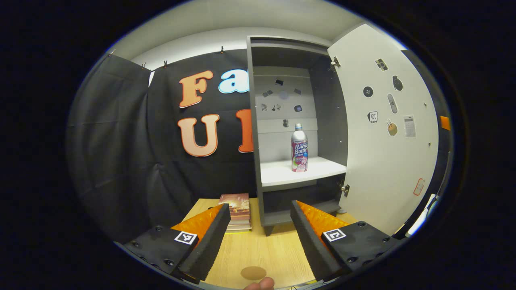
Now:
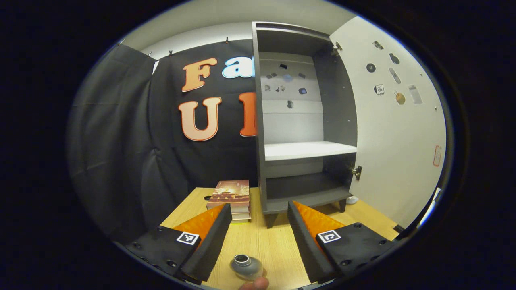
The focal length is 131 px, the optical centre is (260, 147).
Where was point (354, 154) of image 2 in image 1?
[343, 174]
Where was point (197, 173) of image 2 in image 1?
[200, 186]
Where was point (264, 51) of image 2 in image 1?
[259, 65]
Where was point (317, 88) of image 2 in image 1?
[313, 104]
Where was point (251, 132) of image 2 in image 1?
[249, 148]
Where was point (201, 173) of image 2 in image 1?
[203, 186]
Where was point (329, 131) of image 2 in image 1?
[323, 148]
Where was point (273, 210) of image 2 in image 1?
[271, 222]
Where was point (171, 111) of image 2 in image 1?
[170, 126]
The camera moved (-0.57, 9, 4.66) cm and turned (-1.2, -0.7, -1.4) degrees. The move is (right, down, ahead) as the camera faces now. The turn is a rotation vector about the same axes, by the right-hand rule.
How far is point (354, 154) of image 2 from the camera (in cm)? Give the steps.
Same point in image 1: (343, 174)
Lens distortion: too large to triangulate
Depth by eye: about 38.7 cm
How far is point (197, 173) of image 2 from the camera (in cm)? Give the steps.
Same point in image 1: (200, 186)
Lens distortion: too large to triangulate
Depth by eye: about 82.1 cm
